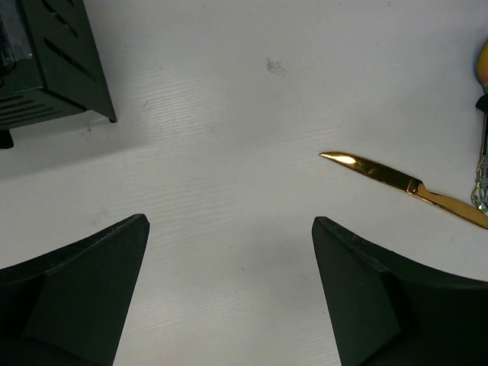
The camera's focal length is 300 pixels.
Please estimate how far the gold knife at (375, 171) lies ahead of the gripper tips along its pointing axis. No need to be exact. 13 cm
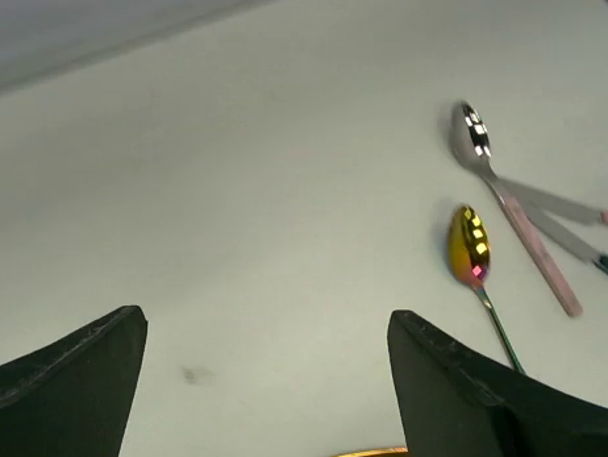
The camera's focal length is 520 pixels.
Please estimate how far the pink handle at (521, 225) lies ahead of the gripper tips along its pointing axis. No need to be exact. 23 cm
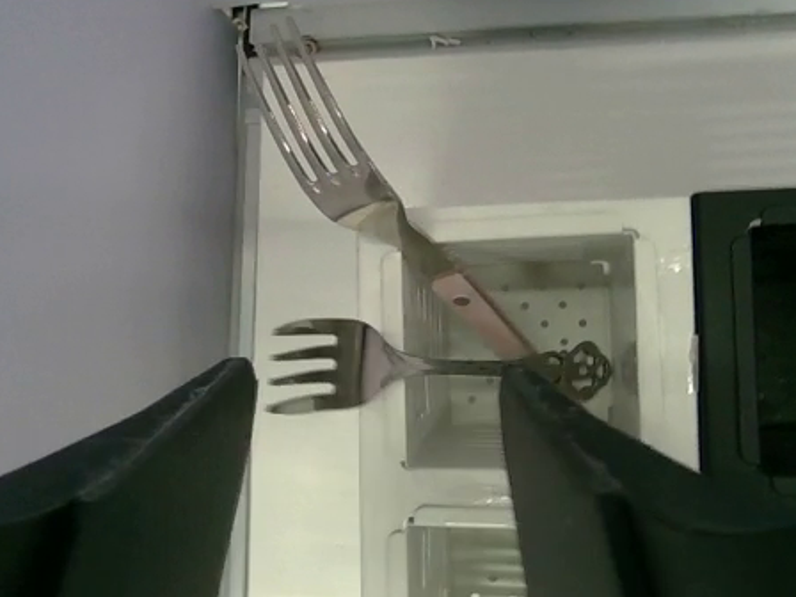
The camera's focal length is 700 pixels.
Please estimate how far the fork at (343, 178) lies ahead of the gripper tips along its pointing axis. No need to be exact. 8 cm
